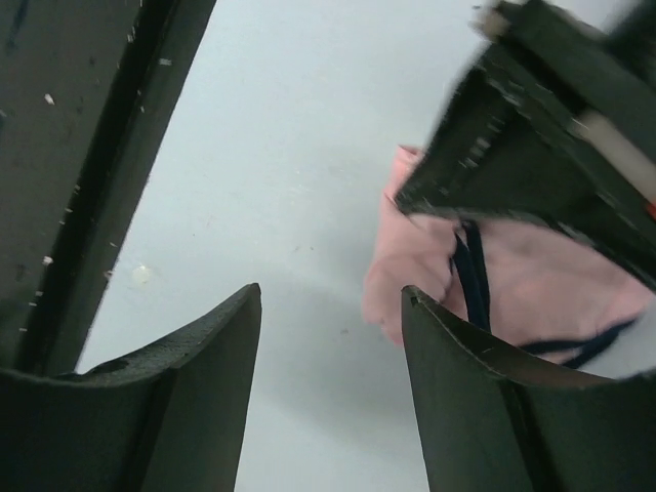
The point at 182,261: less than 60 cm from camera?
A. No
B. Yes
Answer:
B
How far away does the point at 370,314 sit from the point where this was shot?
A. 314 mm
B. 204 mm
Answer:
B
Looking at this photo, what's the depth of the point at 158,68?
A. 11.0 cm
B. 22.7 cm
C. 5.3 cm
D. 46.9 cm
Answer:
B
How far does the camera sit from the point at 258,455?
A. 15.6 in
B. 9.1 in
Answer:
B
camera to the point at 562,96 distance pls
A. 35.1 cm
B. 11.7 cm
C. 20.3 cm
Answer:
B
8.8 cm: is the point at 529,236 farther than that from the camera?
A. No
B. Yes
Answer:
B
